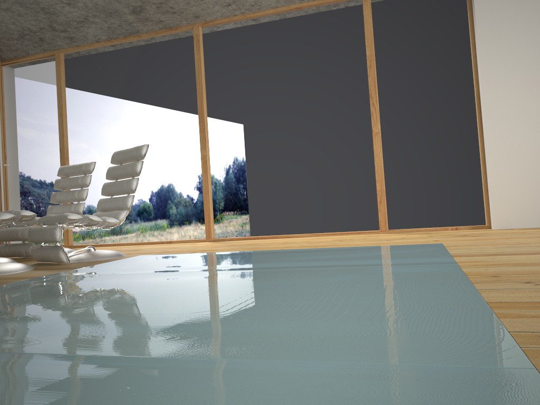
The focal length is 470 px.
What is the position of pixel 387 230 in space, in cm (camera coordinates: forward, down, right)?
(461, 42, 116)

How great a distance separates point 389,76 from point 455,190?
1.29 m

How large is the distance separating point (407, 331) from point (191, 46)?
4.73 metres

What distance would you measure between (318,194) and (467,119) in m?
1.60

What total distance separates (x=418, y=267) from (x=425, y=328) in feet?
3.61

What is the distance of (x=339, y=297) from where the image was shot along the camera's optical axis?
64.4 inches

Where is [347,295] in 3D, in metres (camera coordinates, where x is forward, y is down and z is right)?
(1.66, 0.38, 0.28)

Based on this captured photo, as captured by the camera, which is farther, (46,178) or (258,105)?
(46,178)

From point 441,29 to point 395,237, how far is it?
2101 millimetres

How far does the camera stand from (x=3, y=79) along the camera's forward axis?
611 cm

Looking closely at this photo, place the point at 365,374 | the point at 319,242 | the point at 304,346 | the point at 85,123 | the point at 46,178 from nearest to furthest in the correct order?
1. the point at 365,374
2. the point at 304,346
3. the point at 319,242
4. the point at 85,123
5. the point at 46,178

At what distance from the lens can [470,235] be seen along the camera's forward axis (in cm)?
379

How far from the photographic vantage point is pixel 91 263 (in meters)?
3.50

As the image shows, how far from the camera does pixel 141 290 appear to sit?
2.09 metres

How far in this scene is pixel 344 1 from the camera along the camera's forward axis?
4804 mm

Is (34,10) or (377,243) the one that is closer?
(377,243)

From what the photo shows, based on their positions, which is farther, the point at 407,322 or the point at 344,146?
the point at 344,146

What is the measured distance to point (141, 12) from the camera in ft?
16.0

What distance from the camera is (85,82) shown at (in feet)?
18.6

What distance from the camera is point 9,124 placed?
6.20m

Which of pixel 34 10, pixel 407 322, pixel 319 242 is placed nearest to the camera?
pixel 407 322

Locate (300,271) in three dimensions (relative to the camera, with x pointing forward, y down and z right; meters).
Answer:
(2.34, 0.42, 0.15)

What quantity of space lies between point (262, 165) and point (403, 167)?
1.45 meters
